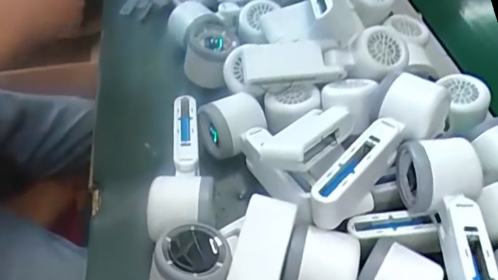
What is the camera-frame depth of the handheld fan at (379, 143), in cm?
41.7
